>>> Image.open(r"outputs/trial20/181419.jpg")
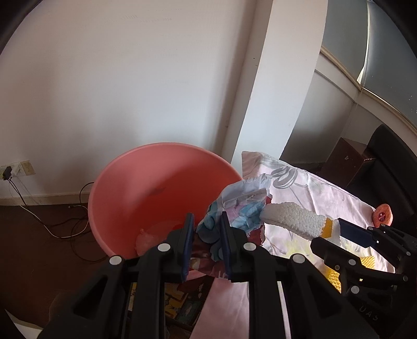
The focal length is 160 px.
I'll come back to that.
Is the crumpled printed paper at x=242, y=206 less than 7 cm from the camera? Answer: Nope
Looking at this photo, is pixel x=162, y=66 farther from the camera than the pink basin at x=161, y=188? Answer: Yep
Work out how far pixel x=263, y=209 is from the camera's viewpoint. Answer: Approx. 13.9 cm
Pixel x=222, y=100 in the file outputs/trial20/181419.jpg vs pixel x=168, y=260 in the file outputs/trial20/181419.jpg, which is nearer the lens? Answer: Pixel x=168, y=260 in the file outputs/trial20/181419.jpg
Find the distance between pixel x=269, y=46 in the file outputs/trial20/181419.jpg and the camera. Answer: Approx. 35.1 cm
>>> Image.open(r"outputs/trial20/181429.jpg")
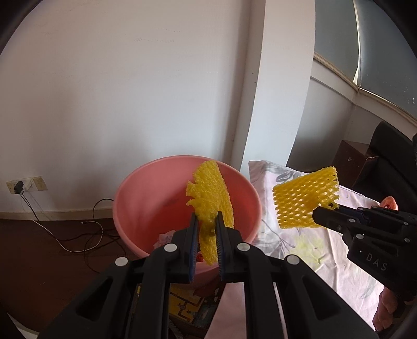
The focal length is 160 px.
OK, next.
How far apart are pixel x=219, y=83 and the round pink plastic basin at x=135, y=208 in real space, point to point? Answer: Approx. 52.0 cm
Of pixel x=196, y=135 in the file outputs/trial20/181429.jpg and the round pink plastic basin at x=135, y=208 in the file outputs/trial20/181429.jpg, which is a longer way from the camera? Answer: Pixel x=196, y=135 in the file outputs/trial20/181429.jpg
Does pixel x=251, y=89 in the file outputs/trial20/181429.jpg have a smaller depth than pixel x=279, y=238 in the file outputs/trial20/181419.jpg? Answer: Nope
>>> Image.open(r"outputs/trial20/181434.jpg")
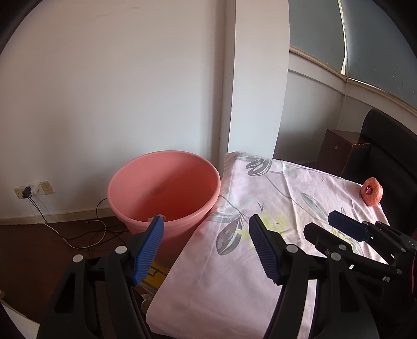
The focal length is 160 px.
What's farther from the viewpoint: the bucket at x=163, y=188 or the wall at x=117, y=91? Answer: The wall
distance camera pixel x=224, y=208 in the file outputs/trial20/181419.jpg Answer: Approx. 11.4 cm
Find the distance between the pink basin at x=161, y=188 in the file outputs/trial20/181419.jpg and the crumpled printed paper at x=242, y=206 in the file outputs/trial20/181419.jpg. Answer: Approx. 24.2 cm
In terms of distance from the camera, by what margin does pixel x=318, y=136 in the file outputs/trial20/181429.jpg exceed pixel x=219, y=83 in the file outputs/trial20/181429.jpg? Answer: Approx. 49.7 cm
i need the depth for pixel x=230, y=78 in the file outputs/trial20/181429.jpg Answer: Approx. 53.0 cm
